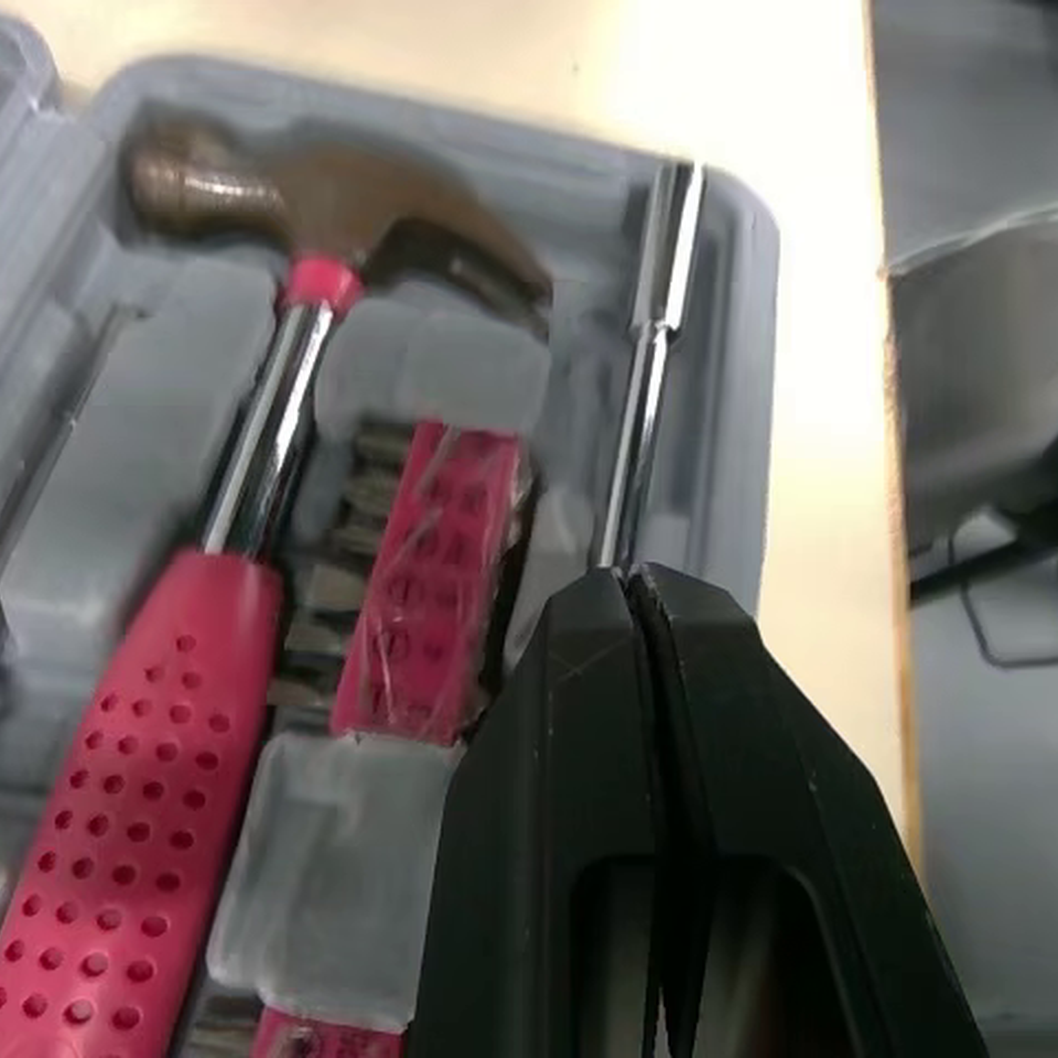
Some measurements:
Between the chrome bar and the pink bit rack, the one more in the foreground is the pink bit rack.
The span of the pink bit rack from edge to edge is 1.7 centimetres.
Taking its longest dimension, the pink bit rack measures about 4.4 centimetres.
